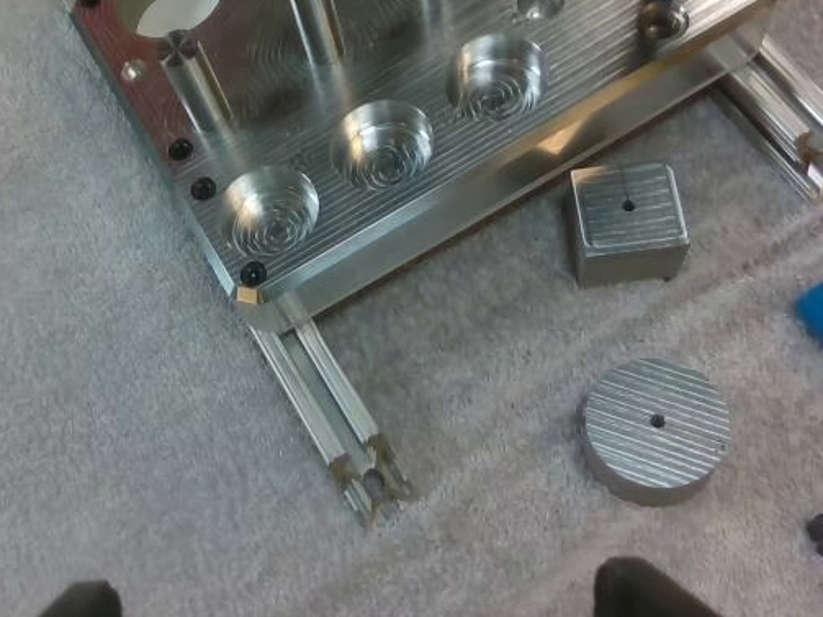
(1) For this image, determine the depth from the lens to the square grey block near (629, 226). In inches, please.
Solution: I'd say 15 inches.
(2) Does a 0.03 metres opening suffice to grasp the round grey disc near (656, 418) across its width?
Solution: No.
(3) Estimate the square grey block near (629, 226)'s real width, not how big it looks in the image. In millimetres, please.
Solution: Around 42 millimetres across.
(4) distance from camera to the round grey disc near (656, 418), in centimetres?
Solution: 36 centimetres or so.
